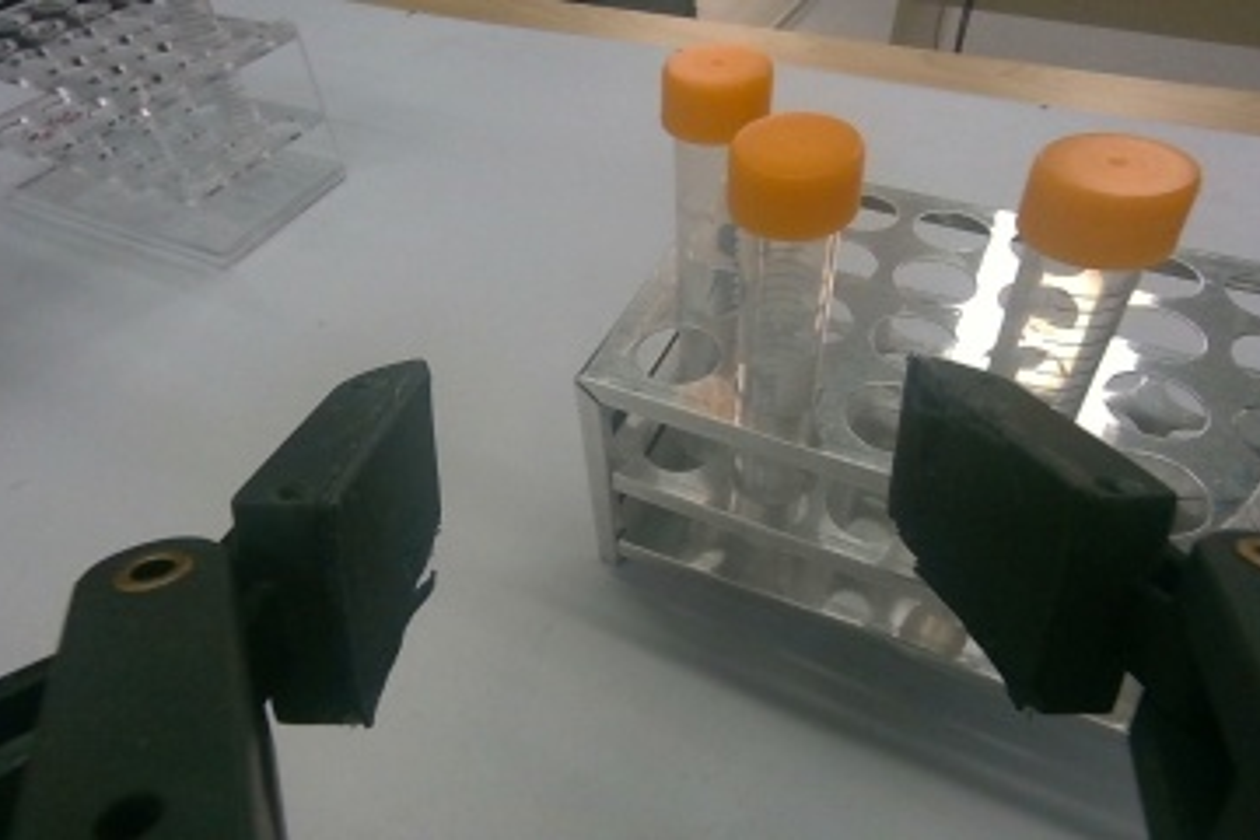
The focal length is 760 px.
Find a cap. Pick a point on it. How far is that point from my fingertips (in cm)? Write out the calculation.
Where the fingertips would meet: at (671, 464), depth ≈ 11.2 cm
Cap: at (796, 180), depth ≈ 11.2 cm
Forward = object depth − fingertip depth = 11.2 − 11.2 = 0.0 cm
Right of the fingertips ≈ 1.8 cm
Down from the fingertips ≈ -4.2 cm
Straight-line distance = √(forward² + right² + down²) = √(0.0² + 1.8² + (-4.2)²) = 4.6 cm
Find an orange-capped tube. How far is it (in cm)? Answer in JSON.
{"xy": [1114, 183], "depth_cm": 10.1}
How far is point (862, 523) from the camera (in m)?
0.174
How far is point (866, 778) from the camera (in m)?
0.176
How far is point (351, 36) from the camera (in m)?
0.494
